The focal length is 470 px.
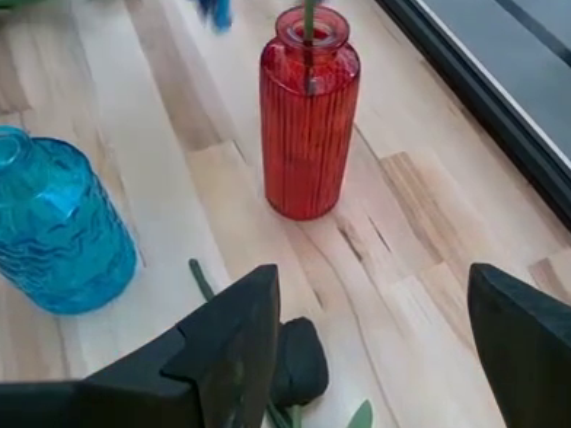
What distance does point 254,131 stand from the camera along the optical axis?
360mm

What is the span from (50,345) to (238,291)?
0.747 ft

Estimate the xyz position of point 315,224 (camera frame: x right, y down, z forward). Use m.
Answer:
(0.021, 0.007, 0.316)

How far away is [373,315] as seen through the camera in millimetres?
282

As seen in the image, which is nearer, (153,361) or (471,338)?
(153,361)

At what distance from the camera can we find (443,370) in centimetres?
26.3

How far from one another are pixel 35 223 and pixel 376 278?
0.188 meters

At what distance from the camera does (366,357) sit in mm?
268

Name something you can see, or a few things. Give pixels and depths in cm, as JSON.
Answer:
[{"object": "dark bud", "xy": [296, 355], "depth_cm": 24.2}]

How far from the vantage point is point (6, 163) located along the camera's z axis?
0.673ft

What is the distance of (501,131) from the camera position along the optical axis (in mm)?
350

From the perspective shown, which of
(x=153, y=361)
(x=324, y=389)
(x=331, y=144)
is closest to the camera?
(x=153, y=361)

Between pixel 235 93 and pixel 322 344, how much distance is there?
21.4 cm

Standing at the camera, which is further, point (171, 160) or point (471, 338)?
point (171, 160)

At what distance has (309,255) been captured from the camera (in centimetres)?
30.3

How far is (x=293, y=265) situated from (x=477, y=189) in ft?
0.482

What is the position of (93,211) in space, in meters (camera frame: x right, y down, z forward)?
(-0.093, -0.001, 0.240)

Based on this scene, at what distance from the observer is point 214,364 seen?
6.5 cm
